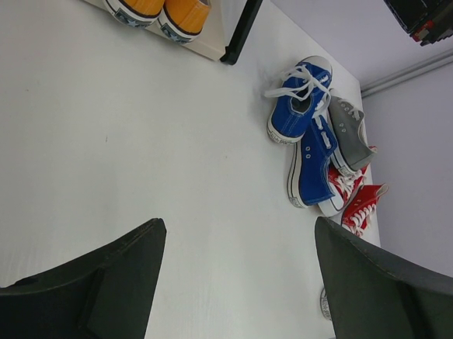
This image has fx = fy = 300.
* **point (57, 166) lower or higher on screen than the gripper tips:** higher
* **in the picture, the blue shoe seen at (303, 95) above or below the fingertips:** above
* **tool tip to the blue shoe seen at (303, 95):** 438 mm
